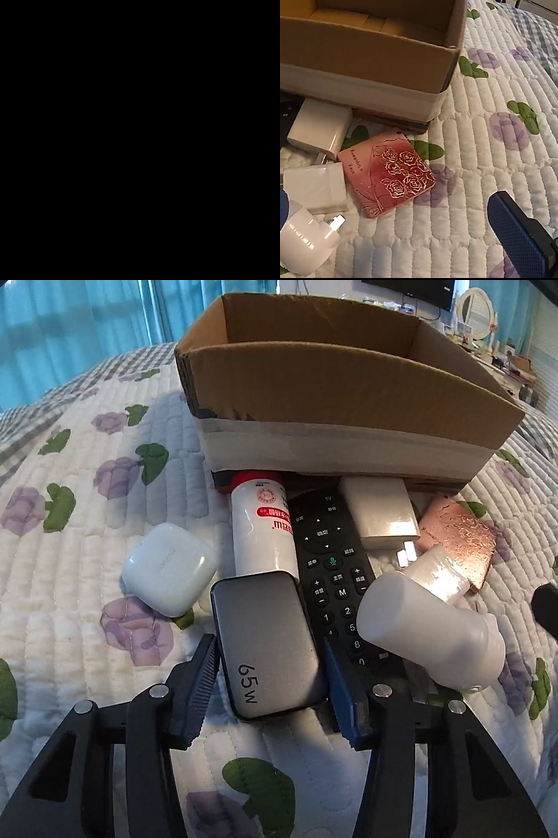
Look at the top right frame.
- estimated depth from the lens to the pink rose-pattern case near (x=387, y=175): 8.0 inches
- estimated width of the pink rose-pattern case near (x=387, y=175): 2.6 inches
